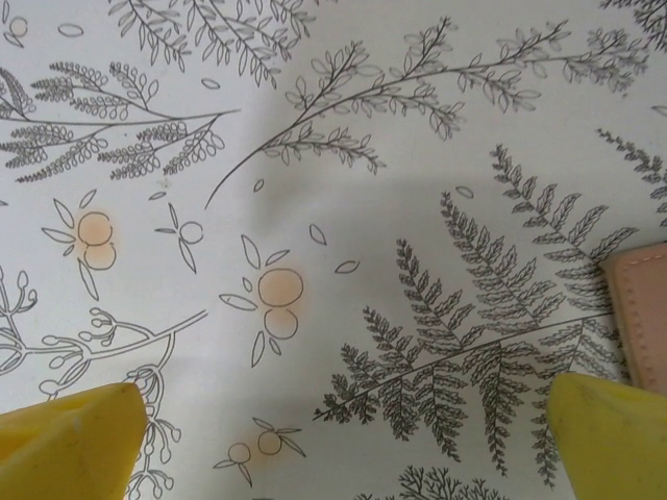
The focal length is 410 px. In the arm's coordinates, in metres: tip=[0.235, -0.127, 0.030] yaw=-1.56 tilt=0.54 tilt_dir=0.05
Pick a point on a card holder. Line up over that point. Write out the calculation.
Card holder: at (638, 271)
Spot straight below the gripper: (346, 380)
Offset right in the picture ≈ 0.077 m
Offset up in the picture ≈ 0.028 m
Picture right, in the arm's axes = (cos(yaw), sin(yaw)) = (cos(-1.56), sin(-1.56)) = (0.011, -1.000)
Picture up, in the arm's axes = (-sin(yaw), cos(yaw)) = (1.000, 0.011)
Move = offset right × picture right + offset up × picture up = 0.077 × (0.011, -1.000) + 0.028 × (1.000, 0.011) = (0.029, -0.077) m
Target = tip + move = (0.235, -0.127) + (0.029, -0.077) = (0.264, -0.204) m
Length of the move = √(0.029² + (-0.077)²) = 0.082 m
Lined up already (within 0.02 m)? 0.082 ≥ 0.02, so no
